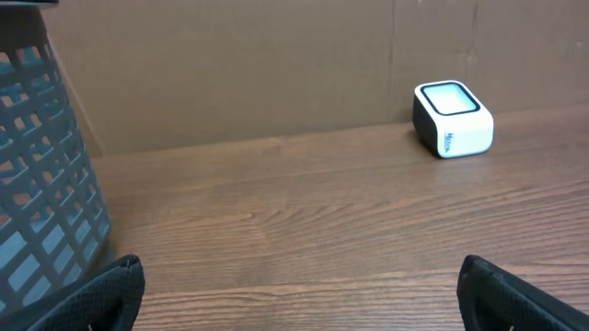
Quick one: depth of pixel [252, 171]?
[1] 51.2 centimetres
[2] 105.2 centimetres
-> [1]
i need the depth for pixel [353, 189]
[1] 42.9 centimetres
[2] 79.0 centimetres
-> [1]
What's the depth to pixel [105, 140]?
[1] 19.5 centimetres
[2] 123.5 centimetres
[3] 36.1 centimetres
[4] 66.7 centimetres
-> [4]
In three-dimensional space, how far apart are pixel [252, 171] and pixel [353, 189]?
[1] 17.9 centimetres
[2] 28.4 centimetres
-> [1]
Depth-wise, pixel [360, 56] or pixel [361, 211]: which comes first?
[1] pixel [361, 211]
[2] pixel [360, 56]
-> [1]
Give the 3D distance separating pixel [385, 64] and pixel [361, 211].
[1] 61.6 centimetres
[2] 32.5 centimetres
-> [2]
